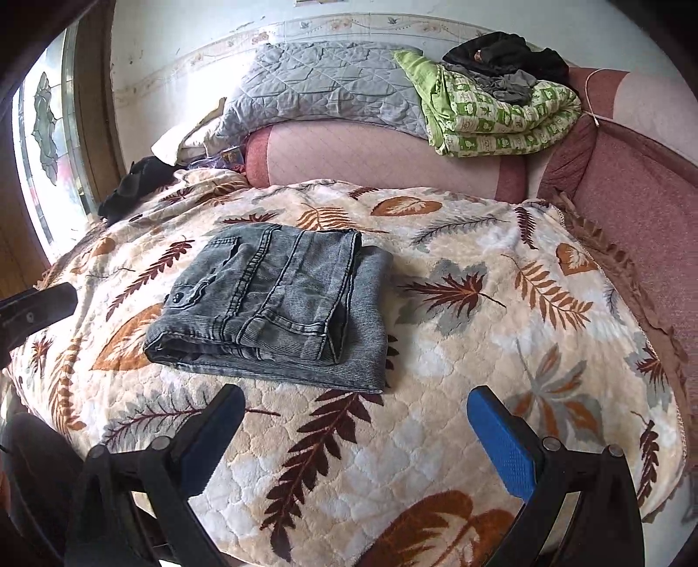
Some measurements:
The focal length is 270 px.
<question>How much further away from here is the surface at (309, 78) than the surface at (470, 445)?
a) 32.4 cm b) 70.4 cm</question>
<answer>a</answer>
